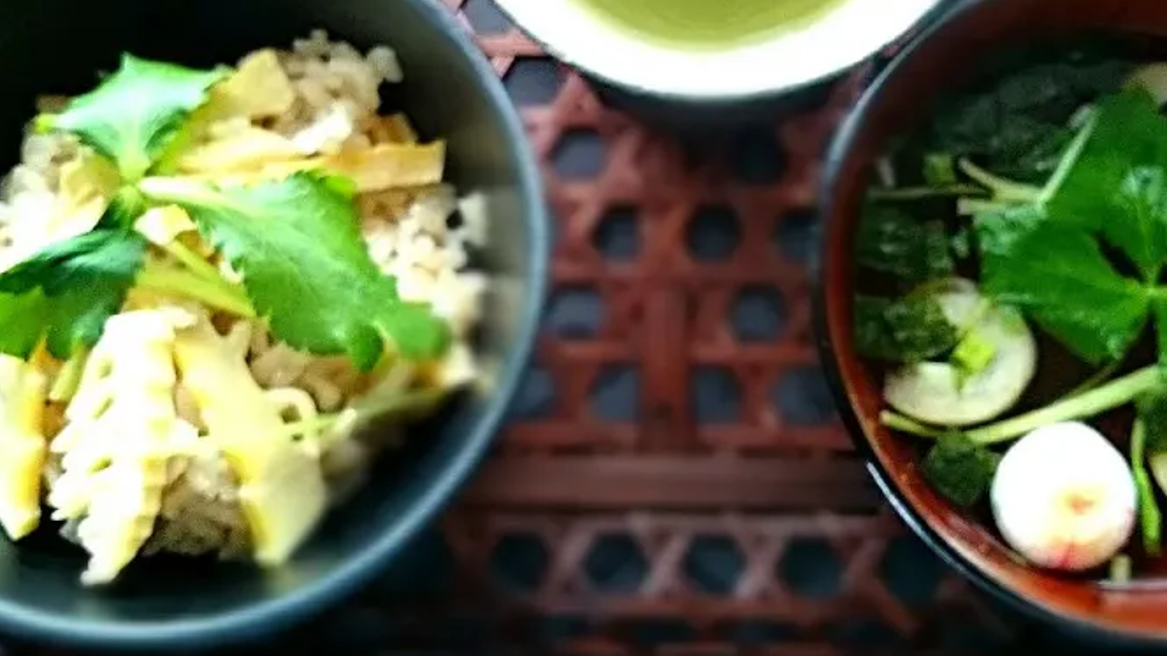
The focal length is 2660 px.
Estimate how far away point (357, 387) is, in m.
0.399
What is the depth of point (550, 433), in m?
0.436
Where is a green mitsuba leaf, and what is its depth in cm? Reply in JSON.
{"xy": [308, 264], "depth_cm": 38.3}
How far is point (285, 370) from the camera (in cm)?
39.7
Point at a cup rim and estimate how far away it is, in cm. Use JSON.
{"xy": [816, 32], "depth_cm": 40.1}
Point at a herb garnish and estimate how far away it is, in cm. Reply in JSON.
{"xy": [232, 218], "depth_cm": 38.5}
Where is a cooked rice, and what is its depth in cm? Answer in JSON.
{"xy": [287, 371], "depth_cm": 39.7}
